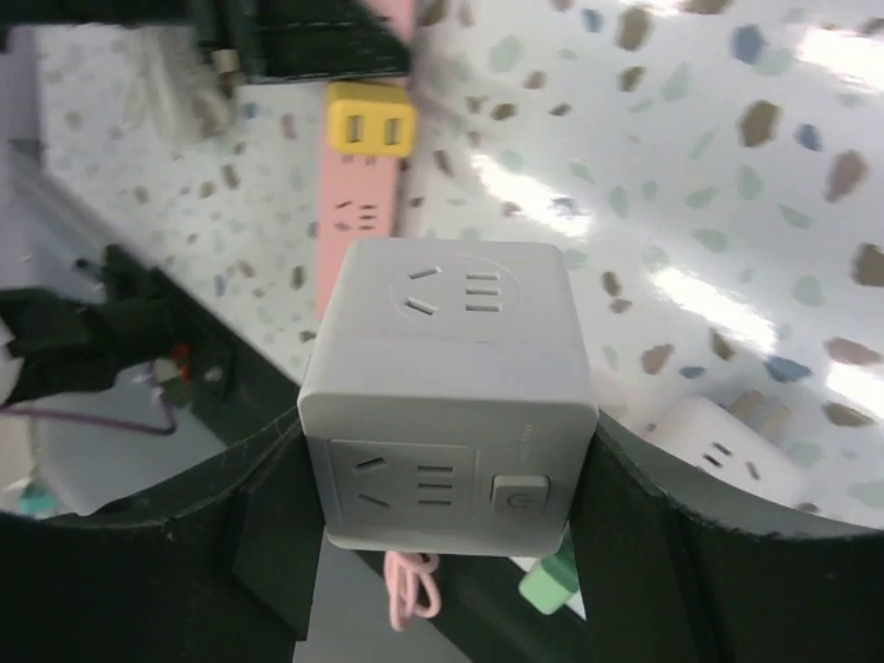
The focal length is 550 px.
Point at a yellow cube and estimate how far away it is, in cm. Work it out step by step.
Position in the image: (373, 116)
Edges: (328, 117), (416, 121)
Size in the image = sqrt((416 - 328)**2 + (121 - 117)**2) = 88 px
Physical size ~ 4.1 cm
Depth = focal length * physical size / size in the image = 550 * 4.1 / 88 = 25.6 cm
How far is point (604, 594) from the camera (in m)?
0.104
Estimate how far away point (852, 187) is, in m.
0.222
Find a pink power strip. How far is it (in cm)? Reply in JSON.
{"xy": [357, 185], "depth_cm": 31.3}
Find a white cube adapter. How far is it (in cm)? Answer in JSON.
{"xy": [449, 415], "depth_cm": 10.5}
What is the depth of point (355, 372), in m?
0.107
